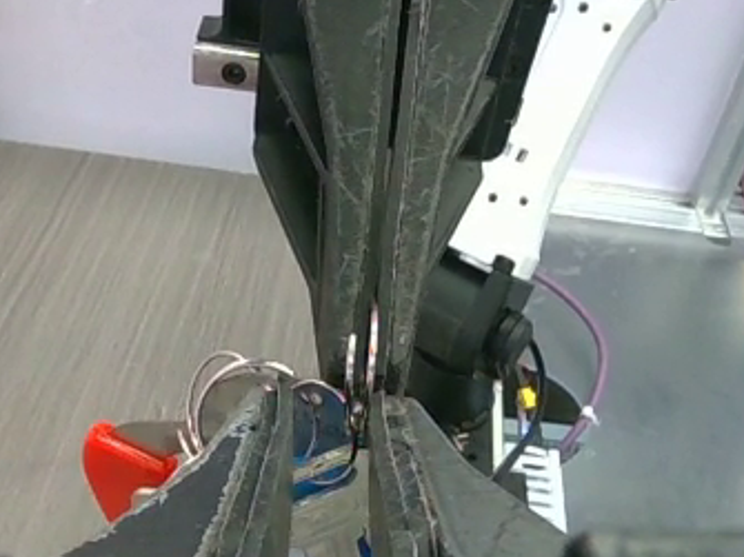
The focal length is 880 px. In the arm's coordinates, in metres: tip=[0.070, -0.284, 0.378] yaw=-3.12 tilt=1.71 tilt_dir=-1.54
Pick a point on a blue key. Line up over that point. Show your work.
Blue key: at (323, 438)
Going straight down, the gripper lands at: (330, 444)
Gap right in the image ≈ -0.002 m
Gap up in the image ≈ -0.003 m
Image right, in the arm's axes = (cos(yaw), sin(yaw)) = (cos(-3.12), sin(-3.12)) = (-1.000, -0.022)
Image up, in the arm's axes = (-sin(yaw), cos(yaw)) = (0.022, -1.000)
Move = gap right × image right + gap up × image up = -0.002 × (-1.000, -0.022) + (-0.003) × (0.022, -1.000) = (0.002, 0.003) m
Target = tip + move = (0.070, -0.284) + (0.002, 0.003) = (0.072, -0.281) m
Length of the move = √(0.002² + 0.003²) = 0.004 m
Lined up to begin with (within 0.02 m)? 0.004 < 0.02, so yes
